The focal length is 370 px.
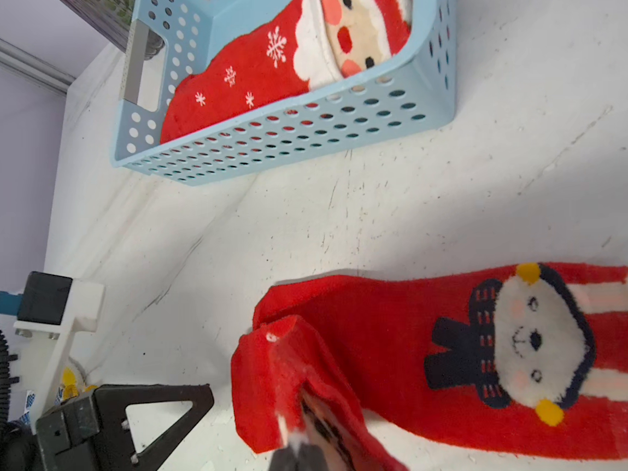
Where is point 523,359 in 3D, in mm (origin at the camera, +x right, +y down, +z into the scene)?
(102, 57, 183)

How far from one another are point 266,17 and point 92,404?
35.1 cm

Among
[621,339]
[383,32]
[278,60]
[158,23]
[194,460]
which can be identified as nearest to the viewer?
[621,339]

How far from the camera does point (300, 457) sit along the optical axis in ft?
0.28

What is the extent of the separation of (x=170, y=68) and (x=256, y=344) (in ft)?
0.94

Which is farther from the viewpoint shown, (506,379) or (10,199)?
(10,199)

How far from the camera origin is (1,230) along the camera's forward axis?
614 millimetres

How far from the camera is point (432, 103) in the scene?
214 millimetres

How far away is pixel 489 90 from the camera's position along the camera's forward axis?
9.13 inches

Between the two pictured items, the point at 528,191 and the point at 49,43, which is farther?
the point at 49,43

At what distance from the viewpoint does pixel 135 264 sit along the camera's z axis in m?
0.44

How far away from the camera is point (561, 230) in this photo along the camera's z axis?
0.19m

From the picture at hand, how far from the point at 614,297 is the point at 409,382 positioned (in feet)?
0.34

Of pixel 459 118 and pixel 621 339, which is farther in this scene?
pixel 459 118

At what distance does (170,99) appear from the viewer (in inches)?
15.10

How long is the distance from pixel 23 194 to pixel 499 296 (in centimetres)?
78.5

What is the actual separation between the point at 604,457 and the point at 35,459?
0.30 metres

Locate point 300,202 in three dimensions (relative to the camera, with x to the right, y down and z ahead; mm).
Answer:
(-12, -24, 302)

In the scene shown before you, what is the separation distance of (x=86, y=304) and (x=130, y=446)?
3.72 inches

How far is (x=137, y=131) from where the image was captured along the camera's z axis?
1.163ft

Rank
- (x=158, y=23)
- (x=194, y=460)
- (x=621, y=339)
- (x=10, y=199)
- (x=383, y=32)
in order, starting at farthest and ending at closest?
(x=10, y=199) → (x=158, y=23) → (x=194, y=460) → (x=383, y=32) → (x=621, y=339)

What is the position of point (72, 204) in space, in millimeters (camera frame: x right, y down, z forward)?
(-412, -48, 606)

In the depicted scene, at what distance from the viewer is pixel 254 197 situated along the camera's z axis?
336 mm
